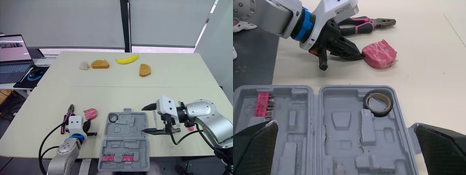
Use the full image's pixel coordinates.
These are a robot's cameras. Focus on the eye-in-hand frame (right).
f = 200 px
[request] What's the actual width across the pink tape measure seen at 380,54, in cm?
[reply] Around 5.8 centimeters across.
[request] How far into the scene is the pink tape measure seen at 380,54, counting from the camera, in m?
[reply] That's 0.365 meters.
